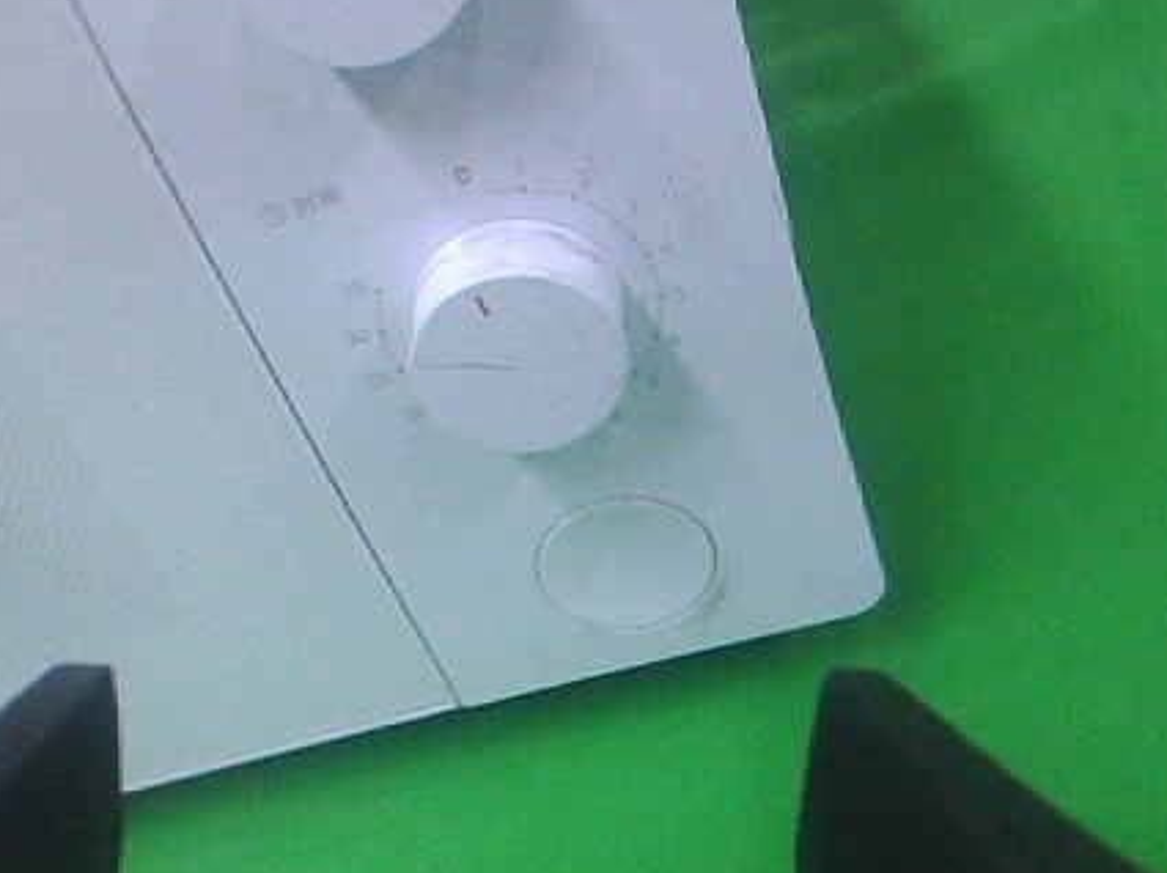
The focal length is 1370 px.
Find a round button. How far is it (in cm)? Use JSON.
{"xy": [630, 564], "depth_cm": 26.5}
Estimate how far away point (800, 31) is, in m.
0.519
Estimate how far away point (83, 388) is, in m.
0.248
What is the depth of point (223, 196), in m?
0.224
